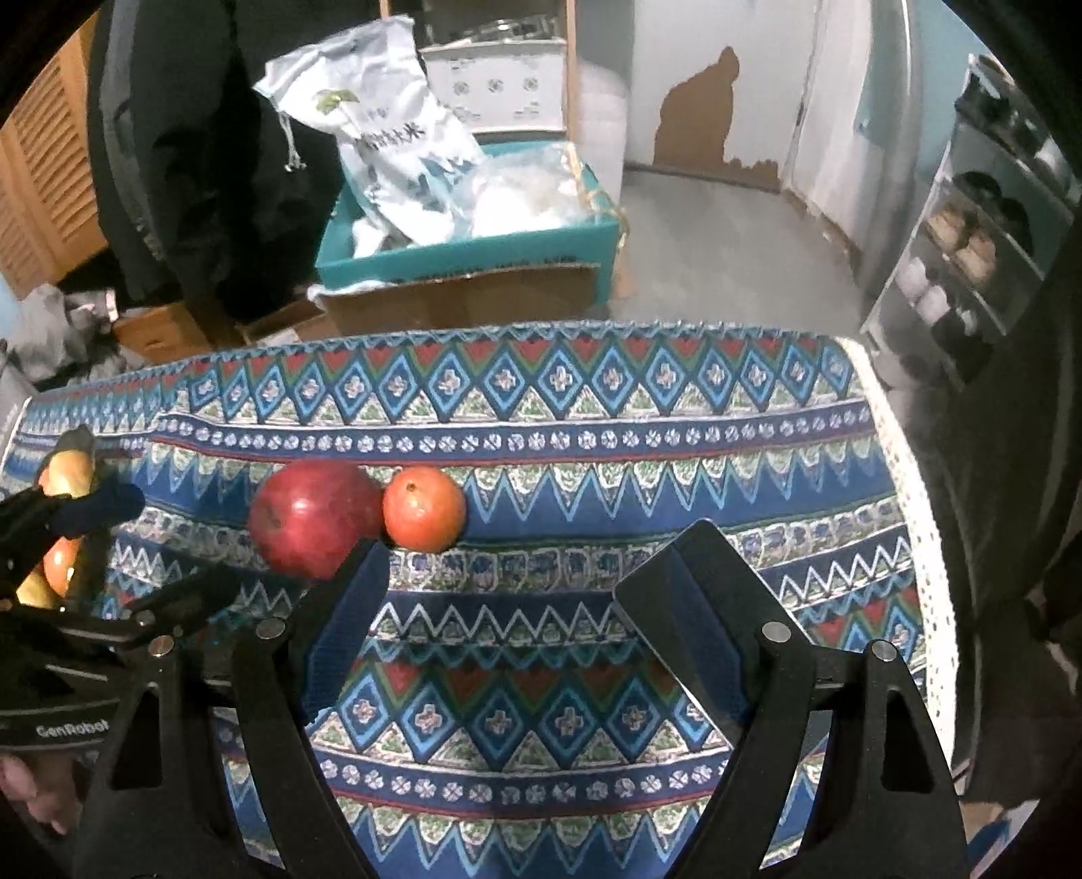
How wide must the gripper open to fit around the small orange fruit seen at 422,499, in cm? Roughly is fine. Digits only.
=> 4
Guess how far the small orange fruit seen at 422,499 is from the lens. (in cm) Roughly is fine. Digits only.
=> 20
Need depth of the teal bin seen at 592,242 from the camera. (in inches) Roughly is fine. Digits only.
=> 17
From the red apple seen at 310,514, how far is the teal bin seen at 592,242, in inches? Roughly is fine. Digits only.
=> 16
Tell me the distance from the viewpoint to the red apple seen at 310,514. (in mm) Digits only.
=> 176
